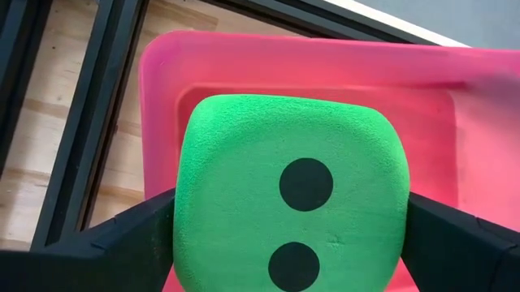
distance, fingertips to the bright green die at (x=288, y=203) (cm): 2.8
